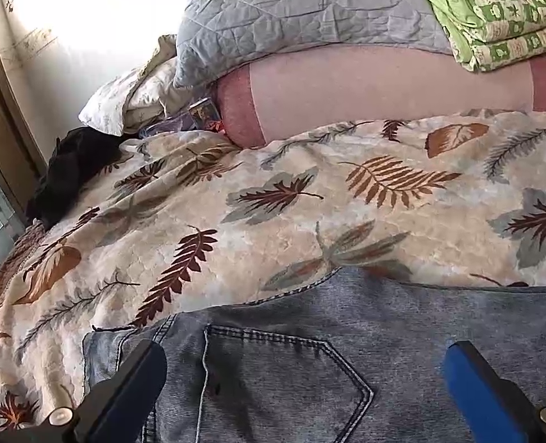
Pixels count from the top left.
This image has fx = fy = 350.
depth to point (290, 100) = 70.3 centimetres
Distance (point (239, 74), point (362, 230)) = 50.2 centimetres
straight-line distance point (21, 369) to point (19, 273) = 28.1 centimetres
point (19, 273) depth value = 55.1 centimetres
